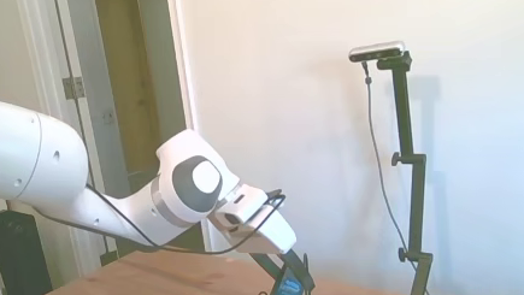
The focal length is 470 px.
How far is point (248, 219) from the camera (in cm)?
74.6
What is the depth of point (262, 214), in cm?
75.0
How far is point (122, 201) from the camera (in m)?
0.758
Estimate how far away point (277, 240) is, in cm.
74.2
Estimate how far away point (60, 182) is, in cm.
54.8
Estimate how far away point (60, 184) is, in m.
0.550
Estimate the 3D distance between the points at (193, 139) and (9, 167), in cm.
33.3
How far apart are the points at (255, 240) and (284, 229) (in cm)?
6.8
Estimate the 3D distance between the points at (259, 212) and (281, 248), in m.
0.066
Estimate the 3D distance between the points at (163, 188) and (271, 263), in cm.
29.4
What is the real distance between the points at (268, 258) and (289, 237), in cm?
14.8
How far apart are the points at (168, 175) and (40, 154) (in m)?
0.218
